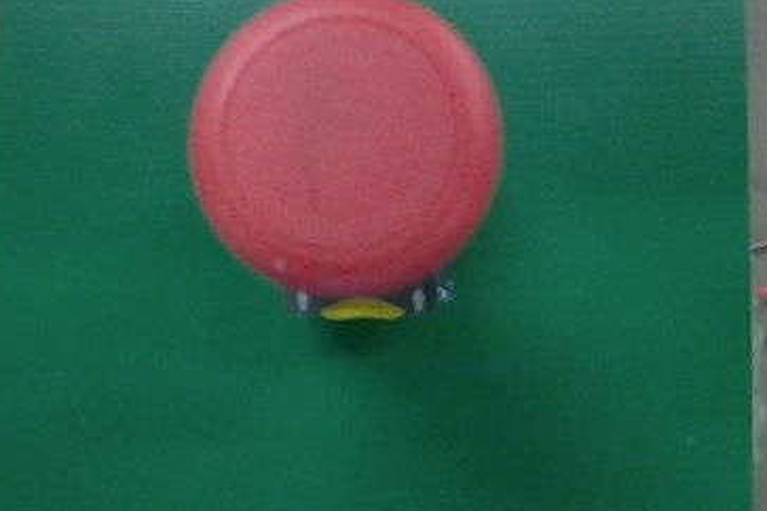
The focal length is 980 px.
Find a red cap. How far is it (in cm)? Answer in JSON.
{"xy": [347, 138], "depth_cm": 14.3}
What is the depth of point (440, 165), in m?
0.141
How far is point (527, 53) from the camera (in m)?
0.189
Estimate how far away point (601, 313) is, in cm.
18.4
